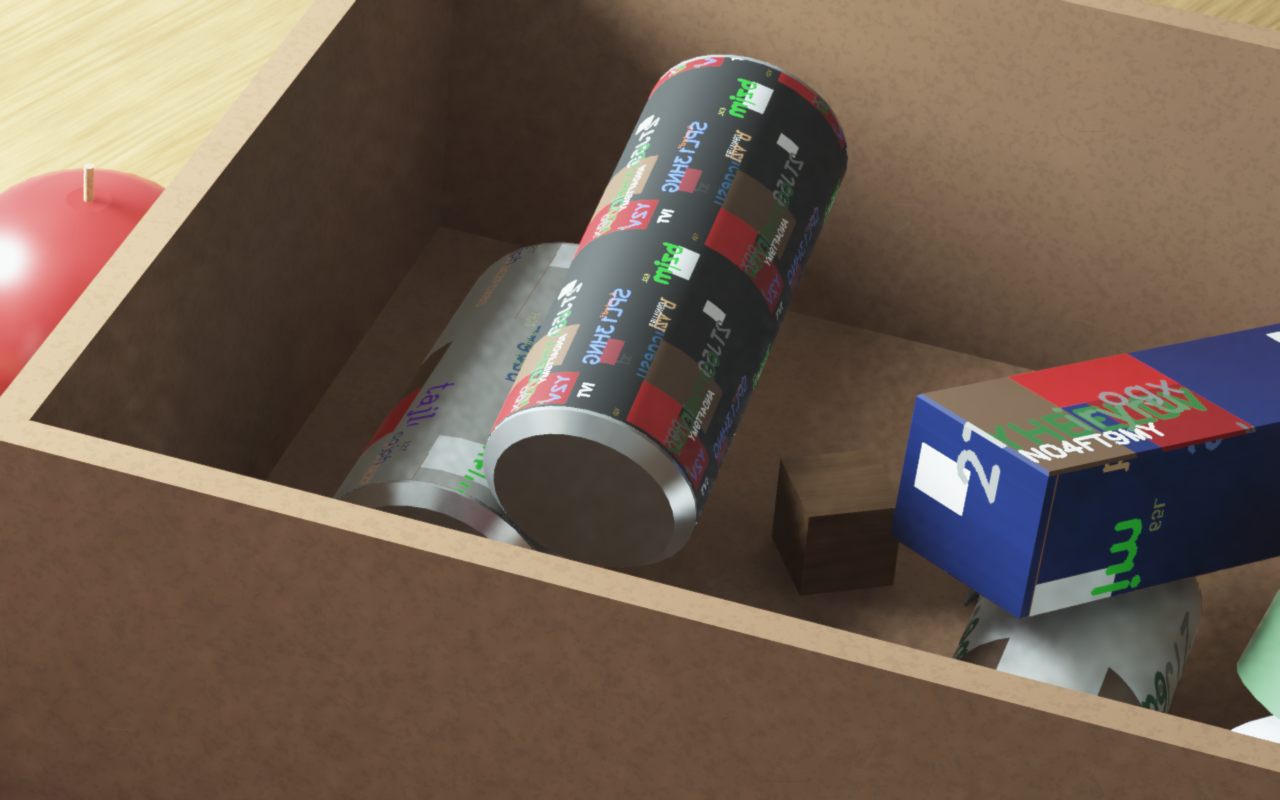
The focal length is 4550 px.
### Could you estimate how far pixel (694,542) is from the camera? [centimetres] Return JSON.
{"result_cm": 118.7}

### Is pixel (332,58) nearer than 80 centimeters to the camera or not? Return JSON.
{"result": false}

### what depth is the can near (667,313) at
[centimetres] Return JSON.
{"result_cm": 107.4}

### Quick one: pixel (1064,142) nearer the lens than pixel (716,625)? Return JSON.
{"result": false}

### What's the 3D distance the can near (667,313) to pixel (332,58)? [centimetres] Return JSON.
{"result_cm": 14.0}

